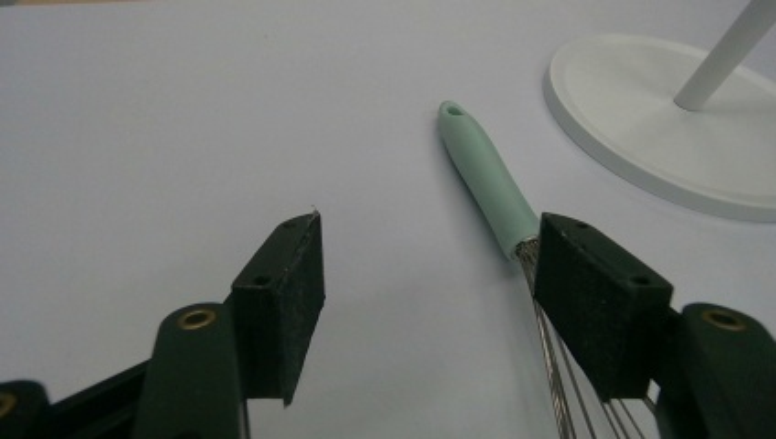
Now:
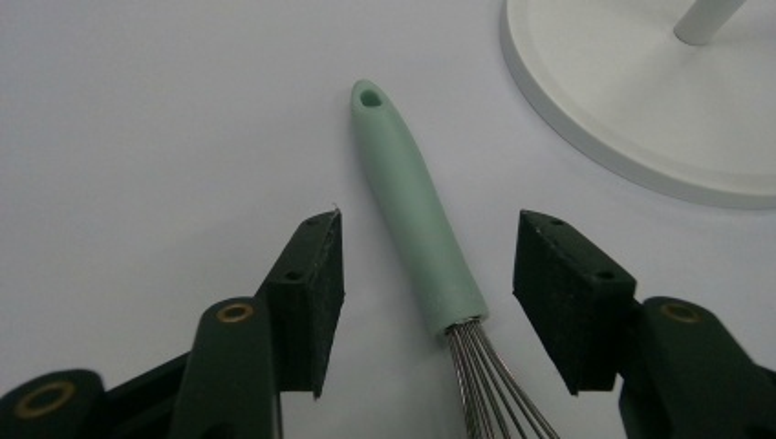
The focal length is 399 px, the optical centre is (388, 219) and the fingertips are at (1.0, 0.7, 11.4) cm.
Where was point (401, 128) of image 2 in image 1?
[479, 128]
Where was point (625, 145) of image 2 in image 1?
[643, 164]
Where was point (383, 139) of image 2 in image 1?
[466, 133]
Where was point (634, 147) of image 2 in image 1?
[650, 166]
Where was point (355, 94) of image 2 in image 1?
[443, 109]
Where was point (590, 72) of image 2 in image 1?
[613, 118]
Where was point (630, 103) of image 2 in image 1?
[644, 140]
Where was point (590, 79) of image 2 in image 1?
[613, 122]
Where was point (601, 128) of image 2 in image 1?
[624, 152]
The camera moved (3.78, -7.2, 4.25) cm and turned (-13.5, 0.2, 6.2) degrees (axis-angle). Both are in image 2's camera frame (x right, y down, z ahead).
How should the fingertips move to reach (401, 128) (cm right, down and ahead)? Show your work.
Match in image 1: (479, 128)
Lens distortion: small
Corrected for the turn = (479, 128) rotated by (13.5, -0.2, -6.2) degrees = (469, 11)
Shift in y = 11 - 128 = -117 px
Pixels from centre = 11 - 219 = -208 px
Depth = (focal length * move down - pixels from centre * move ahead) / shift = (399 * (-7.2) - (-208) * 4.25) / (-117) = (-2872.8 - (-884)) / (-117) = -1988.8 / (-117) = 17.0 cm
Right of the camera = (x - centre x) * depth / focal length = (401 - 388) * 17.0 / 399 = 0.6 cm
Down from the camera = (y - centre y) * depth / focal length = (128 - 219) * 17.0 / 399 = -3.9 cm
From the fingertips = (right, down, depth) - fingertips = (0.6, -3.9, 17.0) - (1.0, 0.7, 11.4) = (-0.4, -4.6, 5.6) cm
Between the fingers? no
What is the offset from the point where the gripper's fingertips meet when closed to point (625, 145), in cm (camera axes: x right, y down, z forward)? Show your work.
Match in image 1: (643, 164)
Lens distortion: small
Corrected for the turn = (643, 164) rotated by (13.5, -0.2, -6.2) degrees = (646, 33)
Shift in y = 33 - 145 = -112 px
Pixels from centre = 33 - 219 = -186 px
Depth = (focal length * move down - pixels from centre * move ahead) / shift = (399 * (-7.2) - (-186) * 4.25) / (-112) = (-2872.8 - (-790.5)) / (-112) = -2082.3 / (-112) = 18.6 cm
Right of the camera = (x - centre x) * depth / focal length = (625 - 388) * 18.6 / 399 = 11.0 cm
Down from the camera = (y - centre y) * depth / focal length = (145 - 219) * 18.6 / 399 = -3.4 cm
From the fingertips = (right, down, depth) - fingertips = (11.0, -3.4, 18.6) - (1.0, 0.7, 11.4) = (10.0, -4.1, 7.2) cm
Between the fingers? no
